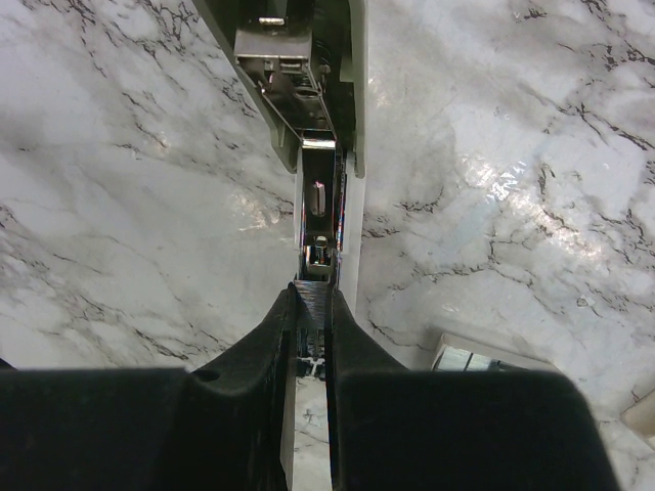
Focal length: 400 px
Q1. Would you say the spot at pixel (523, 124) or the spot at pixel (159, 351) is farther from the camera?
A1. spot at pixel (159, 351)

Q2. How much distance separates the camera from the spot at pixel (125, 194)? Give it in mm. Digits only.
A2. 188

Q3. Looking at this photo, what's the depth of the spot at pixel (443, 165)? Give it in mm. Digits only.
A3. 168

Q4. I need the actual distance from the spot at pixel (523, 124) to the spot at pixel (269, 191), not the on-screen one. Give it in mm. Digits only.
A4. 110

